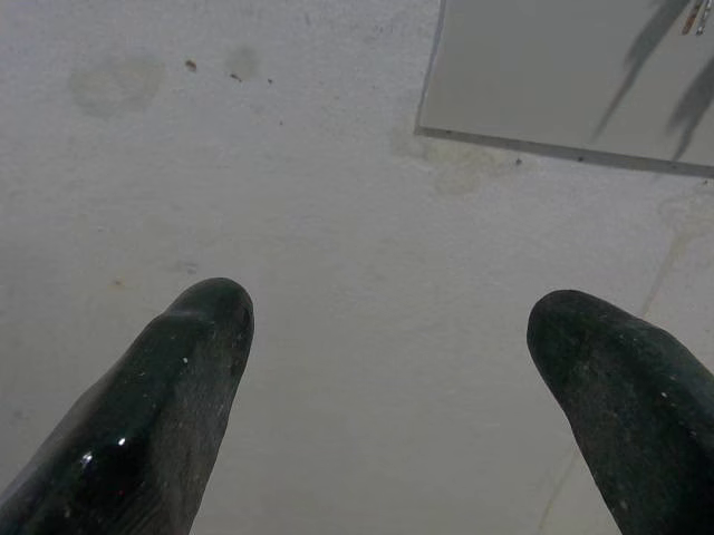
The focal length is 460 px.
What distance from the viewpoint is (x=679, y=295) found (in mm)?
467

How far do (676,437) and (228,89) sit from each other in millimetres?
376

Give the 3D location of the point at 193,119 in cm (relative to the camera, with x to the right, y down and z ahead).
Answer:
(-13.8, -12.1, 37.6)

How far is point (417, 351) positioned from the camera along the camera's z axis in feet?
1.631

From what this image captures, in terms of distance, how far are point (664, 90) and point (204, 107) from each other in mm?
371

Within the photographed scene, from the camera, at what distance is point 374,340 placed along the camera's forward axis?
19.23 inches

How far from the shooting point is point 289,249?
434 mm

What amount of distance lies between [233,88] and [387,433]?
0.422m

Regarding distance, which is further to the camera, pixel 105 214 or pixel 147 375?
pixel 105 214

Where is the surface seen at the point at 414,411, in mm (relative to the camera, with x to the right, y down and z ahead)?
(65, 176, 541)

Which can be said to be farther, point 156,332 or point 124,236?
point 124,236

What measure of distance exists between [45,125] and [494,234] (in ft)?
1.325

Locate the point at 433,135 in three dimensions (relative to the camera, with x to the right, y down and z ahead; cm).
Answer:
(6.1, -10.9, 38.1)

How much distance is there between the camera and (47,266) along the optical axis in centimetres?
44.3

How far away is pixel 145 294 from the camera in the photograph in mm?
459

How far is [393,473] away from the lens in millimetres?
596

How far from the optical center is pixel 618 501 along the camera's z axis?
73 mm

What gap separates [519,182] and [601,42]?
0.120m

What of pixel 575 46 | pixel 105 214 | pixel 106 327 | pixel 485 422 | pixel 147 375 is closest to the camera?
pixel 147 375

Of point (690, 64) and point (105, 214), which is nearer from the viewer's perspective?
point (690, 64)

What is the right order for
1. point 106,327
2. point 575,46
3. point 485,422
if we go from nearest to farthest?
1. point 575,46
2. point 106,327
3. point 485,422

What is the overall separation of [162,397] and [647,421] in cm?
6.9

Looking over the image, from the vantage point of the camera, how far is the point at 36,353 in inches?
19.50
